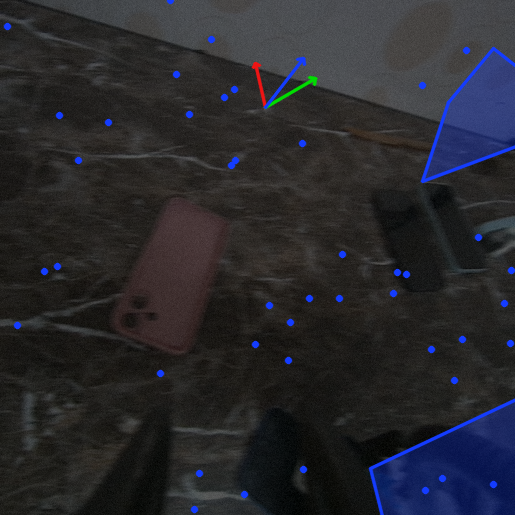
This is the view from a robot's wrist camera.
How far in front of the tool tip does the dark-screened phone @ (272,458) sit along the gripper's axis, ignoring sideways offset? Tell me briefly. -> Looks like 91mm.
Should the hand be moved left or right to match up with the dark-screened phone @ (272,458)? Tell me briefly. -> Easy: right.
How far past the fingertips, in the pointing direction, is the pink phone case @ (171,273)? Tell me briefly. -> 194mm or so.
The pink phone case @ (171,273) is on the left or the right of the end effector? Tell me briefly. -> For the pink phone case @ (171,273), it's left.
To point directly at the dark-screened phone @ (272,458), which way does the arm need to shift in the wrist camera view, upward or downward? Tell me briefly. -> Down in the wrist-cam view.
